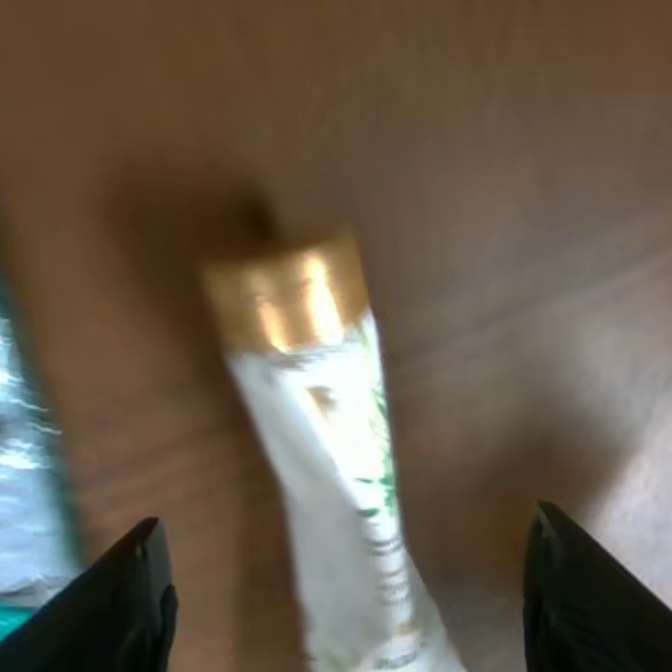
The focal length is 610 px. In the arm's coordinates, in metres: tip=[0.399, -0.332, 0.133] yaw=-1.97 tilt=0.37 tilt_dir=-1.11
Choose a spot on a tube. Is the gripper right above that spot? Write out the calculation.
Tube: at (286, 292)
Going straight down, the gripper lands at: (251, 389)
Gap right in the picture ~ 0.009 m
Gap up in the picture ~ 0.032 m
Picture right, in the arm's axes = (cos(yaw), sin(yaw)) = (cos(-1.97), sin(-1.97)) = (-0.389, -0.921)
Picture up, in the arm's axes = (-sin(yaw), cos(yaw)) = (0.921, -0.389)
Move = gap right * picture right + gap up * picture up = 0.009 * (-0.389, -0.921) + 0.032 * (0.921, -0.389) = (0.026, -0.021) m
New position = tip + move = (0.399, -0.332) + (0.026, -0.021) = (0.425, -0.353) m
Length of the move = sqrt(0.026**2 + (-0.021)**2) = 0.033 m
Lined up (within 0.02 m)? 0.033 >= 0.02, so no
